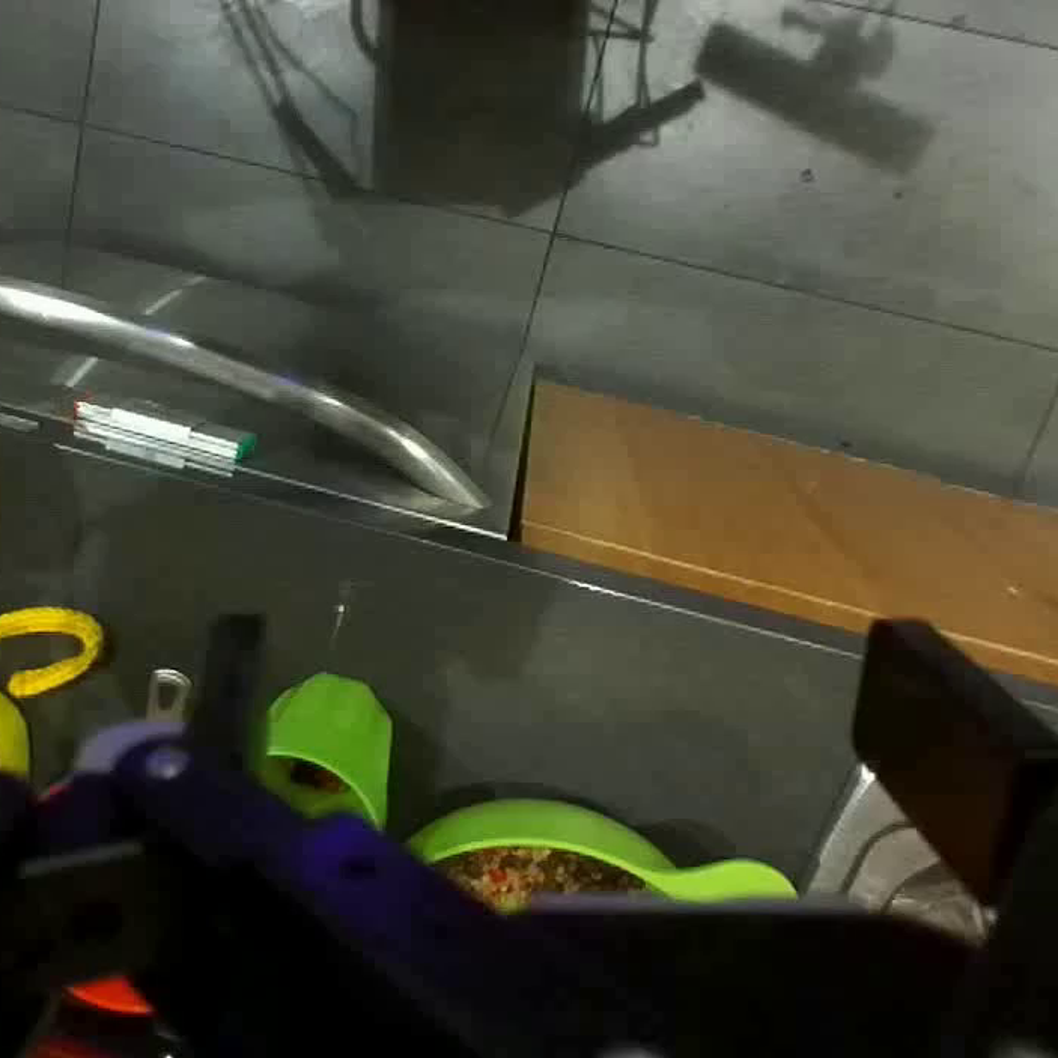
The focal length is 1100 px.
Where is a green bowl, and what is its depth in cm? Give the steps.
Position in the image: (519, 822)
Edges: (432, 823), (783, 875)
Apparent size = √((783 - 432)² + (875 - 823)²) = 355 px
True size ≈ 15.8 cm
Depth = focal length · true size / apparent size = 1100 · 15.8 / 355 = 49.0 cm
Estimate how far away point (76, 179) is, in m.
1.390
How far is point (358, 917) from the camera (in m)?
0.085
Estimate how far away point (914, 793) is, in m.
0.146
